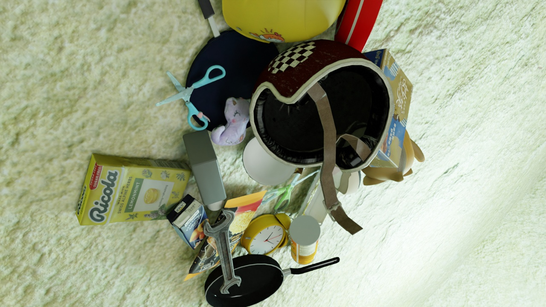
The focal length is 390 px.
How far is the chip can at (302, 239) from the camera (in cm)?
102.7
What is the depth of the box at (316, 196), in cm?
101.4
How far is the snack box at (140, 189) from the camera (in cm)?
69.1
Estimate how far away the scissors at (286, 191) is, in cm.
95.8
